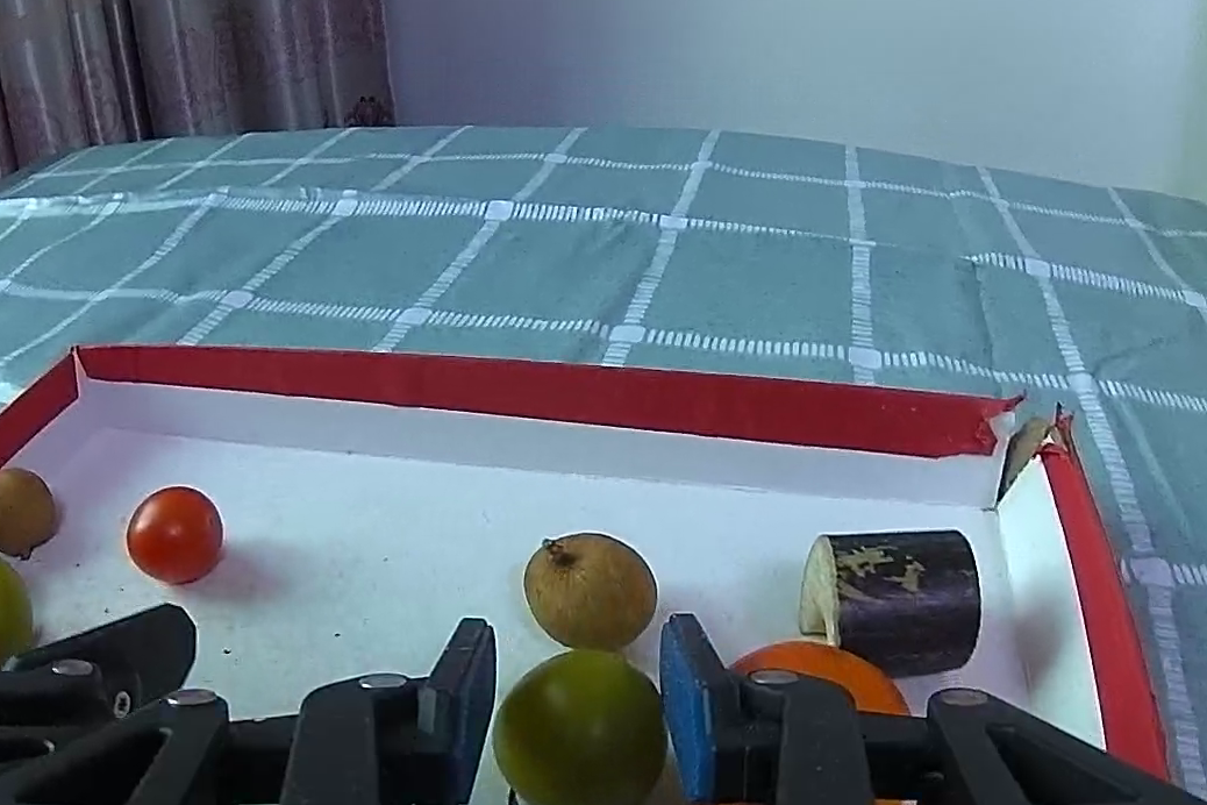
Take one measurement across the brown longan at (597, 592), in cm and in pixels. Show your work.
True size ~ 3.1 cm
Edge pixels: (523, 592), (657, 592)
Apparent size = 657 - 523 = 134 px
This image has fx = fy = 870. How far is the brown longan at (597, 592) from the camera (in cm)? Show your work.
Distance from the camera = focal length * true size / apparent size = 870 * 3.1 / 134 = 20.1 cm
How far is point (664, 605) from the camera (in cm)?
21.7
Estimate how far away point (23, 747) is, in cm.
10.3
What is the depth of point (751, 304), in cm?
35.6
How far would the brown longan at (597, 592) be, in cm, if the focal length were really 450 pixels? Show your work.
Distance from the camera = focal length * true size / apparent size = 450 * 3.1 / 134 = 10.4 cm
